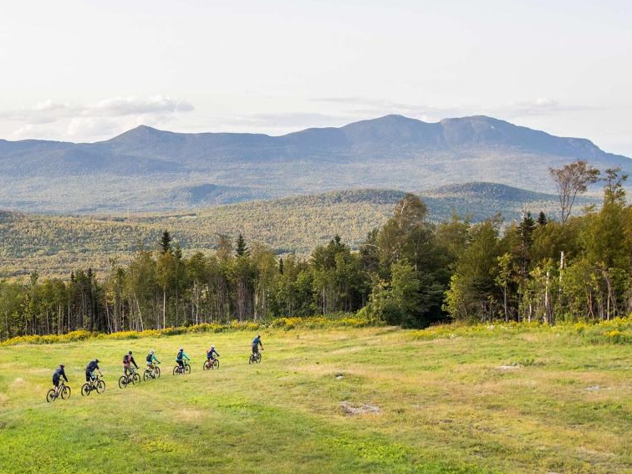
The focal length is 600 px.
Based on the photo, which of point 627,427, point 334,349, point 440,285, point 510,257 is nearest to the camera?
point 627,427

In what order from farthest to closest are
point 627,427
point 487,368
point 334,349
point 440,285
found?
point 440,285
point 334,349
point 487,368
point 627,427

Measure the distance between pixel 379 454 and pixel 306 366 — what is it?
19.2 meters

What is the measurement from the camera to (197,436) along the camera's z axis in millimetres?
22273

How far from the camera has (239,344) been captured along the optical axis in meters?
58.3

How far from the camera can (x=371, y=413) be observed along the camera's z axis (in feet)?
80.0

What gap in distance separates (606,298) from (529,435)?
5123 cm

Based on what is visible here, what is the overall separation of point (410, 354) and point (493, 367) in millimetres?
8712

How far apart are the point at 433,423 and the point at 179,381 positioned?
19.0 m

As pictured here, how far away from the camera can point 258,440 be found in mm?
21405

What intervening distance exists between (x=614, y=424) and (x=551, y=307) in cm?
4146

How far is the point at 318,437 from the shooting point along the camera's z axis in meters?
21.3

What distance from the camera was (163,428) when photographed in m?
23.5

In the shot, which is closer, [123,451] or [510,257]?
[123,451]

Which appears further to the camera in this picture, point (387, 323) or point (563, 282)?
point (387, 323)

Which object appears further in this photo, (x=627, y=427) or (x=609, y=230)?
(x=609, y=230)

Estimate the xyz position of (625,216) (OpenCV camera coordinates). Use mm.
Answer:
(29371, -1887, 56464)

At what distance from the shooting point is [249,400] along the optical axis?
27.9m

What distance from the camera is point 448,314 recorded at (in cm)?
7918

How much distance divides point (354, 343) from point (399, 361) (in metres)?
14.5

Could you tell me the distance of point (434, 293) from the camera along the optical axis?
75168mm

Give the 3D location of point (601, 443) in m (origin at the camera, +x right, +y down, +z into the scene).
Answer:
(9.09, 6.58, 18.87)

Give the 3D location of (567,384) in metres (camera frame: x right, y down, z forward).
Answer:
(11.45, 6.71, 27.06)
